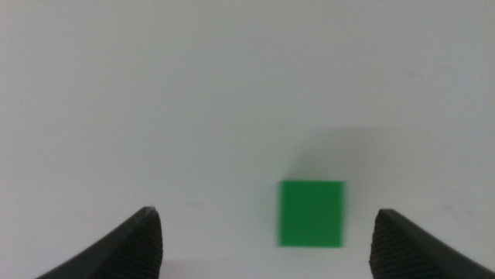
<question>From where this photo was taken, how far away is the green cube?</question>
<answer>27.1 centimetres.</answer>
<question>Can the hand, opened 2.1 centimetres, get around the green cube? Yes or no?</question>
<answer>no</answer>
